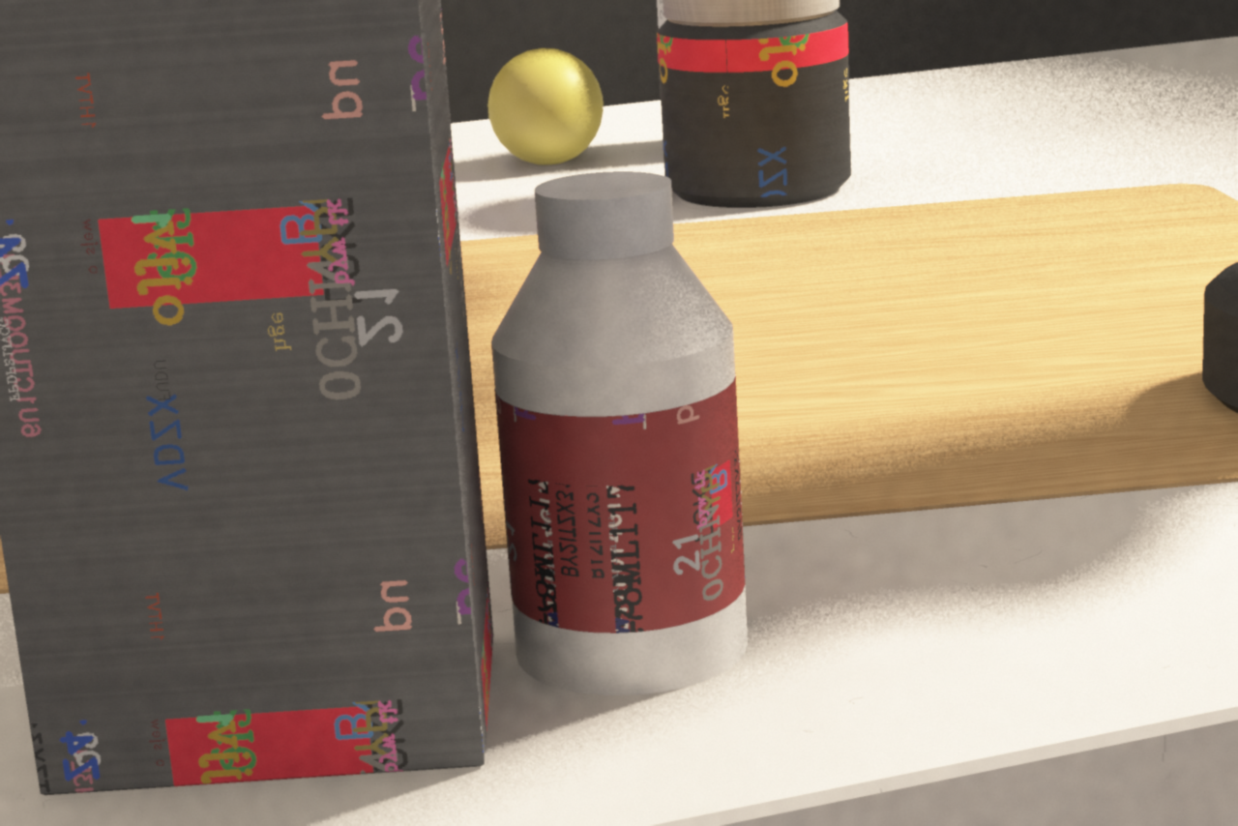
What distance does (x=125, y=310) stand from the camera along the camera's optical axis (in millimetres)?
422

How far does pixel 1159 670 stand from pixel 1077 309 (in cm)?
30.0

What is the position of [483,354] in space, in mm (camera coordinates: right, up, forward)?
(-47, 20, 752)

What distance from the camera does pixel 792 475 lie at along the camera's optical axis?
0.61m

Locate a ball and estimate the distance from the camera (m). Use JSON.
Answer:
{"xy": [545, 106], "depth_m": 1.045}

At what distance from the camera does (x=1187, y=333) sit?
2.380 feet

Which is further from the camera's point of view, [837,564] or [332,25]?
[837,564]

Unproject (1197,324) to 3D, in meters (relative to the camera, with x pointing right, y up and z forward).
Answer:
(0.195, 0.030, 0.735)

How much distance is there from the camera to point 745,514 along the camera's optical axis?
58.6 centimetres

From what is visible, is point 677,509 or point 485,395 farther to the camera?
point 485,395

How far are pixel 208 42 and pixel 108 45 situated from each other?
1.9cm

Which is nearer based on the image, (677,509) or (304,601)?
(304,601)

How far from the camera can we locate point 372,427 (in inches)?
16.96

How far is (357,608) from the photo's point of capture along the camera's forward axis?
1.451ft

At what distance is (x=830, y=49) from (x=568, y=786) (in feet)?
1.84

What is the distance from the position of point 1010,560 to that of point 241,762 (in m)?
0.20

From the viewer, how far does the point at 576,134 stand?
1.06m

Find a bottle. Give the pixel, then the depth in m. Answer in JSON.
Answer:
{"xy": [619, 449], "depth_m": 0.466}

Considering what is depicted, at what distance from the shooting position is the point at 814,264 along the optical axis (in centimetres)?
84.7
